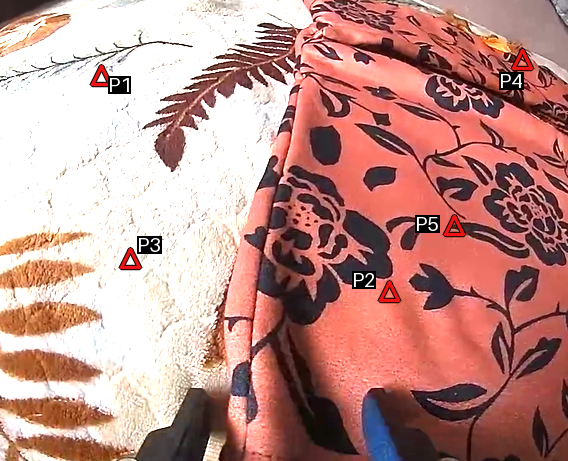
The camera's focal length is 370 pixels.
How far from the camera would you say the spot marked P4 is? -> About 329 millimetres.
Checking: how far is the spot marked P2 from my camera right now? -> About 128 millimetres.
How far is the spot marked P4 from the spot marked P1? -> About 417 millimetres.
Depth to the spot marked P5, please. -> About 152 millimetres.
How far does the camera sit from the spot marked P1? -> About 196 millimetres.
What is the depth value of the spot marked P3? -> About 125 millimetres.
